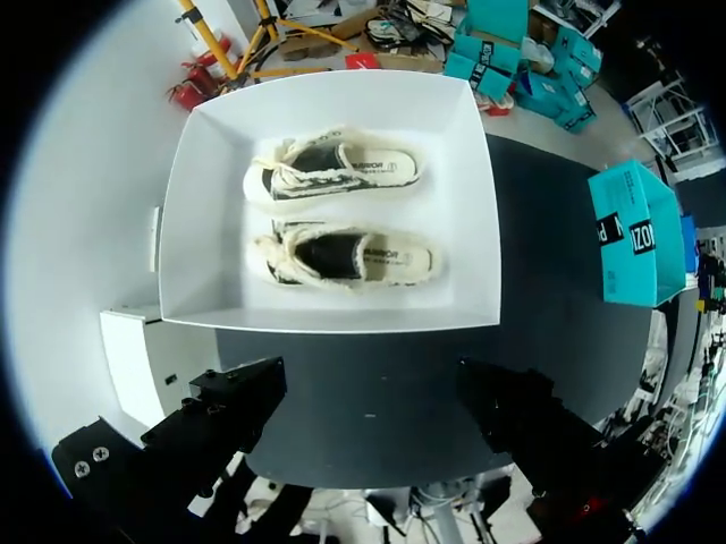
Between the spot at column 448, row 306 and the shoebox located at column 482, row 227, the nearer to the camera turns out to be the shoebox located at column 482, row 227.
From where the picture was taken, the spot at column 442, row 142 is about 0.331 meters away.
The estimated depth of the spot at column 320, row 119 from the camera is 0.301 meters.
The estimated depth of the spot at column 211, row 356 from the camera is 0.353 meters.
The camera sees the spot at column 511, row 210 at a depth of 0.348 meters.
